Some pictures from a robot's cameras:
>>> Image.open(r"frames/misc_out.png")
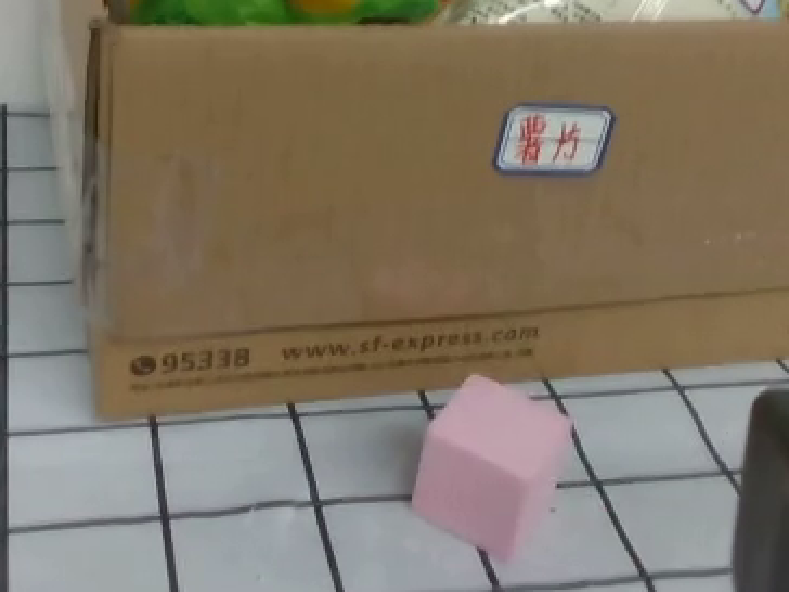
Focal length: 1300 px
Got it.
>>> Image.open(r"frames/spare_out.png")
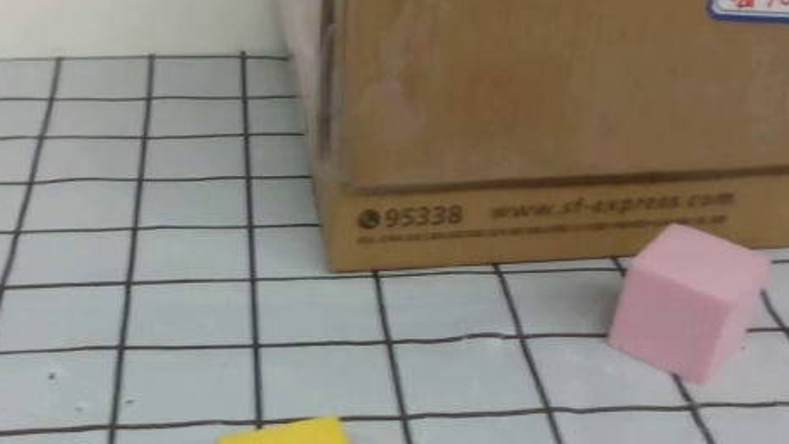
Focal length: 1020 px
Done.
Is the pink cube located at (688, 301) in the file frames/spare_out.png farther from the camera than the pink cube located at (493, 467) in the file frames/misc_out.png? Nope.
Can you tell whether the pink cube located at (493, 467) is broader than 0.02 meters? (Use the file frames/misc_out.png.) Yep.
